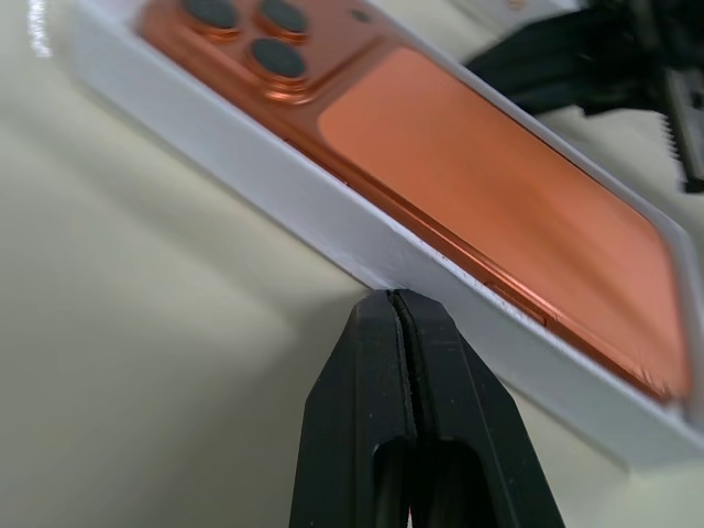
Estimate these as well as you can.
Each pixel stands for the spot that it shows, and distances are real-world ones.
The segment joining the spot at (338, 99) and the spot at (475, 18) has a length of 8 inches.
The segment joining the white box at (363, 249) and the spot at (684, 127) has a length of 5 inches.
The segment joining the spot at (396, 380) and the spot at (114, 299) has a length of 2 inches.
The segment joining the spot at (340, 80) and the spot at (184, 446) has a length of 3 inches.
The depth of the spot at (340, 80) is 4 inches.
Measured from the camera, the white box at (363, 249) is 4 inches away.
From the camera's viewpoint, the farther of the spot at (475, 18) and the spot at (114, 299) is the spot at (475, 18).
The z-distance from the camera to the spot at (684, 127) is 6 inches.
